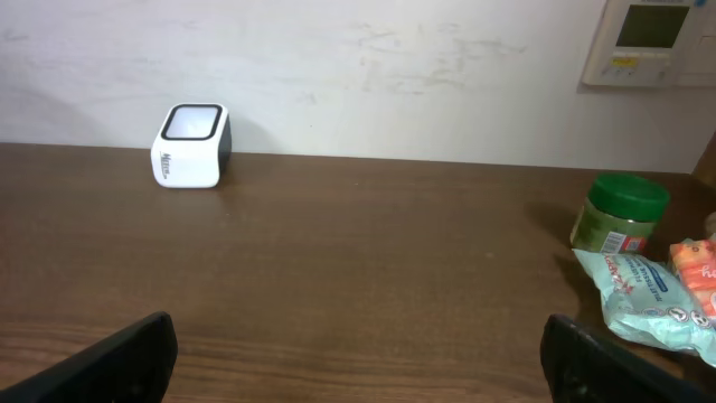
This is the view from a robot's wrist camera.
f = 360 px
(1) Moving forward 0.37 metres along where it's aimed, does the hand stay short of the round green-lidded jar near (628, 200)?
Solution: No
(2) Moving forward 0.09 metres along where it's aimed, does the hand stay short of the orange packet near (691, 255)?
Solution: Yes
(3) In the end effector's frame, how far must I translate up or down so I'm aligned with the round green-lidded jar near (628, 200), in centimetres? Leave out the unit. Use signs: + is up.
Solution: -7.4
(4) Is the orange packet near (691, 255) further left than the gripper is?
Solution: No
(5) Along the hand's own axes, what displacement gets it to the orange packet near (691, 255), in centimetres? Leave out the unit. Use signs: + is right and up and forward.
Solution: [30.0, -10.7, 20.3]
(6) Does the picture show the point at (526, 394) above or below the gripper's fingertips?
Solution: Below
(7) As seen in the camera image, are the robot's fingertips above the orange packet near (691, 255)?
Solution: No
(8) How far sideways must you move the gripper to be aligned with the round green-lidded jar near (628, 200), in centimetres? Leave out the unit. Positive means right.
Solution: 26.3
